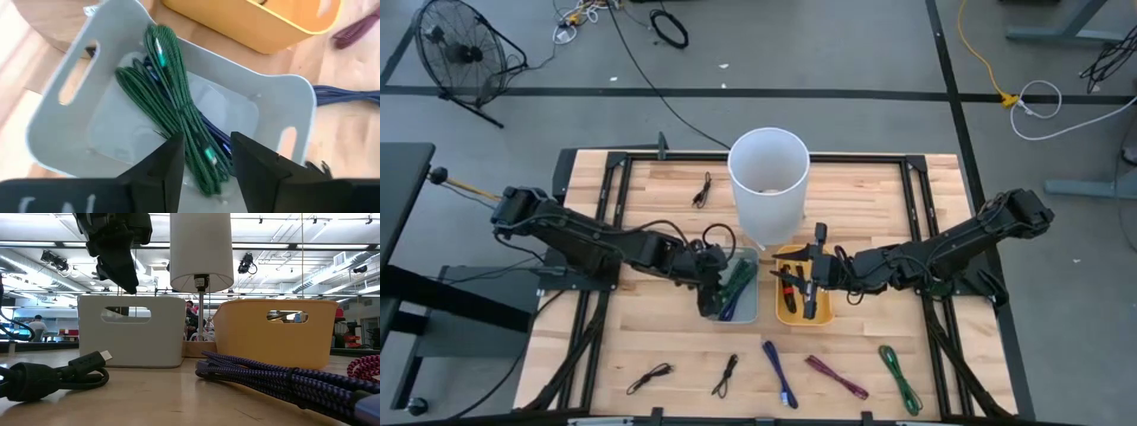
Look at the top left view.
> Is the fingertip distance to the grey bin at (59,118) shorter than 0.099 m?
No
